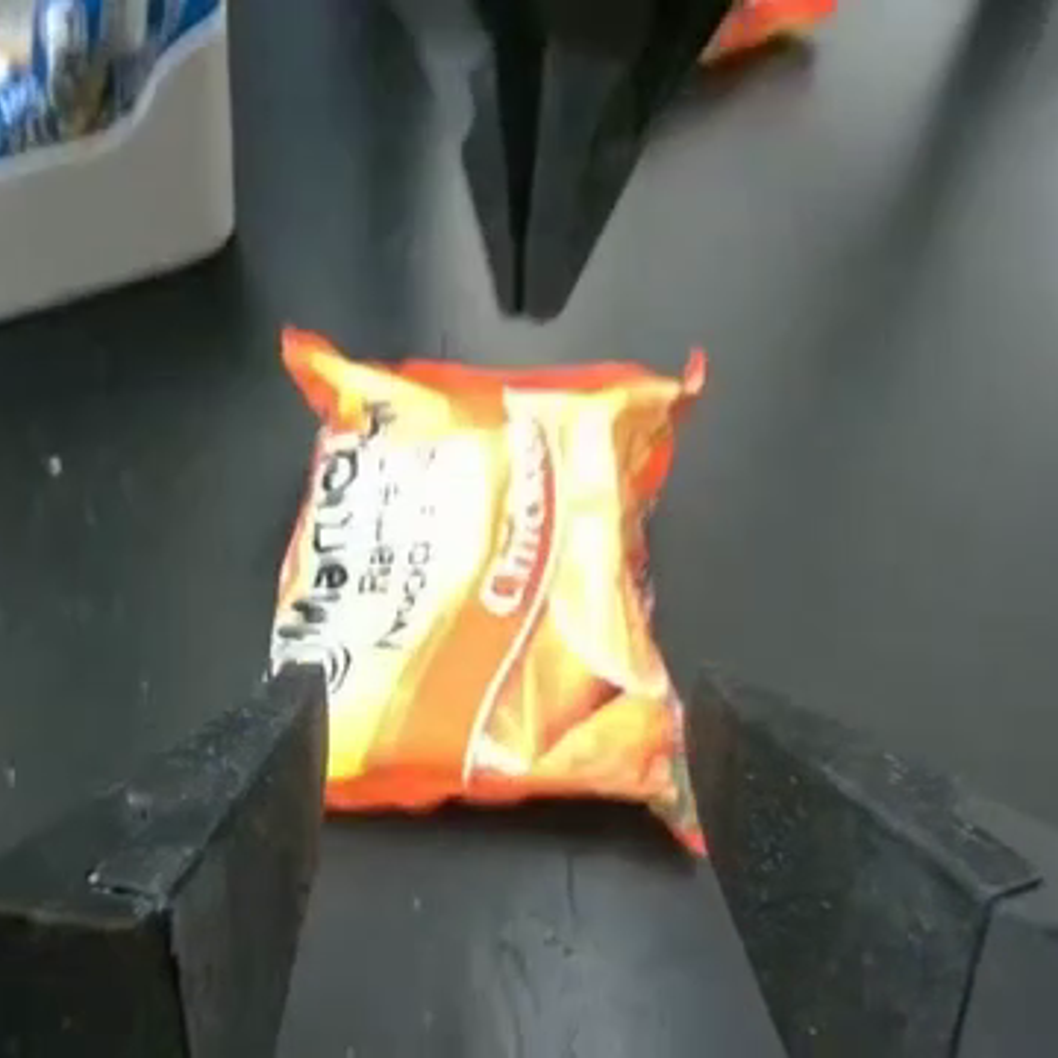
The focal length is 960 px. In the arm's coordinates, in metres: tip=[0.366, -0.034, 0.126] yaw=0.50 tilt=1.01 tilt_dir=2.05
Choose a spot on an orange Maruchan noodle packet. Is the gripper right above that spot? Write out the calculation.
Orange Maruchan noodle packet: pixel (462, 592)
Spot straight below the gripper: (455, 973)
Error right in the image ≈ 0.001 m
Error up in the image ≈ 0.068 m
Image right, in the arm's axes = (cos(yaw), sin(yaw)) = (cos(0.50), sin(0.50)) = (0.878, 0.479)
Image up, in the arm's axes = (-sin(yaw), cos(yaw)) = (-0.479, 0.878)
Move = error right × image right + error up × image up = 0.001 × (0.878, 0.479) + 0.068 × (-0.479, 0.878) = (-0.032, 0.060) m
New position = tip + move = (0.366, -0.034) + (-0.032, 0.060) = (0.334, 0.026) m
Length of the move = √((-0.032)² + 0.060²) = 0.068 m
Lined up (within 0.02 m)? 0.068 ≥ 0.02, so no
